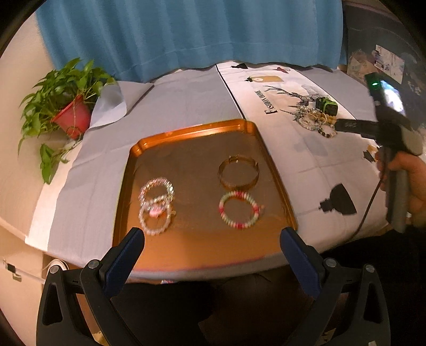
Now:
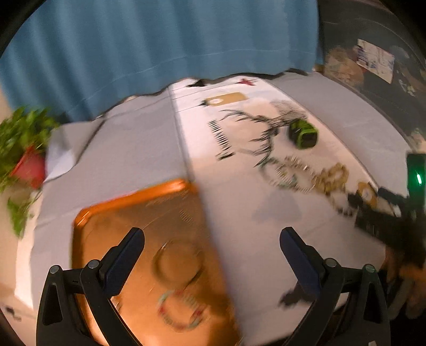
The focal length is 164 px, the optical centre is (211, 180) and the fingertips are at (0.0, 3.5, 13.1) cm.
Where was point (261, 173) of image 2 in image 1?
[297, 124]
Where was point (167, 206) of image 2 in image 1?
[227, 136]
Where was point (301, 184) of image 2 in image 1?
[326, 133]
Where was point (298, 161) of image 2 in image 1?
[323, 120]
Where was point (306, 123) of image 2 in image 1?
[329, 100]
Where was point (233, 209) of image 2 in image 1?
[280, 141]
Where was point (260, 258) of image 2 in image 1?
[302, 173]
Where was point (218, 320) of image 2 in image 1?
[274, 217]
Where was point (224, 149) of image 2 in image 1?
[269, 108]
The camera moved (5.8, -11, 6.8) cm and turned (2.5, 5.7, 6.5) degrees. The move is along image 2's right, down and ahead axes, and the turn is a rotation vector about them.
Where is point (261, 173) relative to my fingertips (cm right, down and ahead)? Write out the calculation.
Same point in image 1: (297, 124)
Lens distortion: too large to triangulate
Depth ≈ 24.8 cm
Right of the camera ≈ 7.8 cm
Down from the camera ≈ -1.2 cm
Offset = (right, down, depth) − fingertips = (7.8, -1.2, 24.8) − (0.0, 3.5, 13.1) = (7.8, -4.7, 11.7) cm
Between the fingers? no
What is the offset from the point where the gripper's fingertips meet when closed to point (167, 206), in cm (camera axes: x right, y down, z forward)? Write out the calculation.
Same point in image 1: (227, 136)
Lens distortion: small
With the camera's turn undone = (227, 136) rotated by (-2.5, -5.7, -6.5) degrees = (206, 143)
Parallax in y = 143 − 206 = -63 px
Pixels from centre = 143 − 180 = -37 px
Depth = (focal length × move down − pixels from centre × move ahead) ÷ parallax = (164 × (-11) − (-37) × 6.8) ÷ (-63) = (-1804 − (-251.6)) ÷ (-63) = -1552.4 ÷ (-63) = 24.6 cm
Right of the camera ≈ -6.9 cm
Down from the camera ≈ 4.1 cm
Offset = (right, down, depth) − fingertips = (-6.9, 4.1, 24.6) − (0.0, 3.5, 13.1) = (-6.9, 0.6, 11.5) cm
Between the fingers? no
